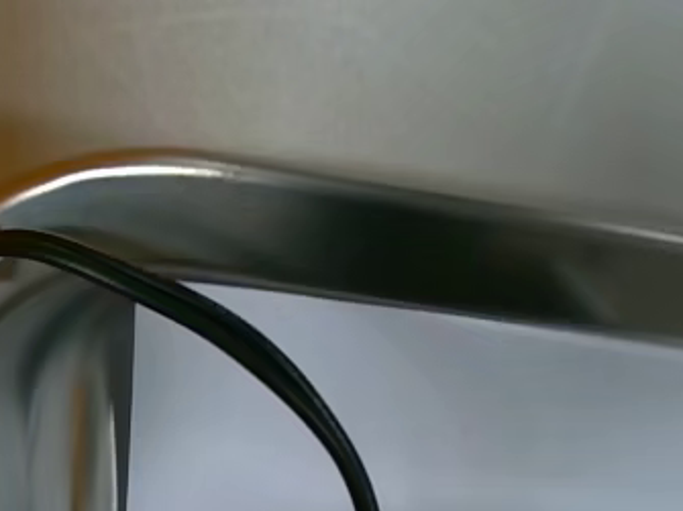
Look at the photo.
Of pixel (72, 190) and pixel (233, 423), pixel (233, 423) is lower.
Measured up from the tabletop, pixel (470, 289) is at 29 millimetres.
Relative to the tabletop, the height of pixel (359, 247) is 28 millimetres.
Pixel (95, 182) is 28 millimetres above the tabletop.
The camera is 108 millimetres above the tabletop.
